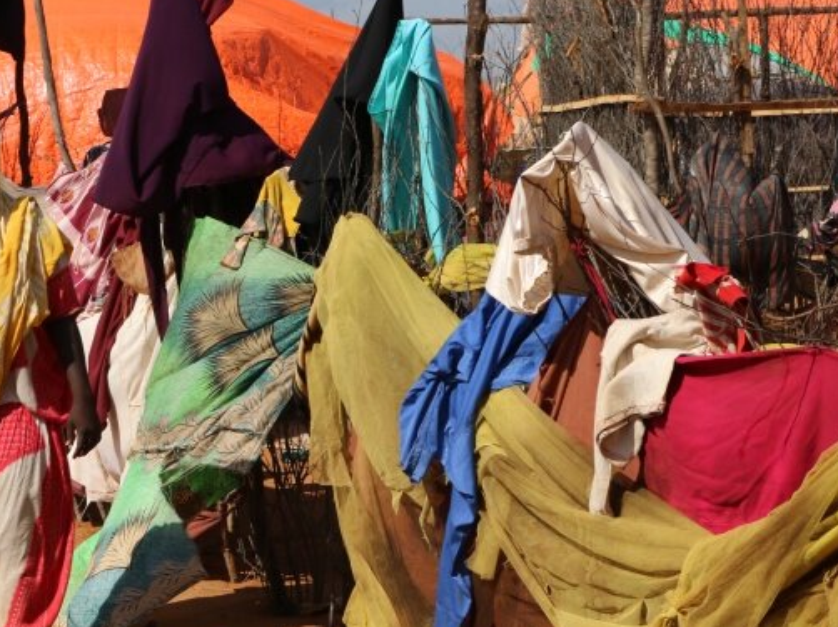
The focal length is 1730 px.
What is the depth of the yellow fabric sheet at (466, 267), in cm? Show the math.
Edges: (429, 273), (489, 273)
Actual span ~ 16.5 cm
Apparent span = 489 - 429 = 60 px
Depth = focal length * actual span / apparent span = 1730 * 16.5 / 60 = 475.8 cm
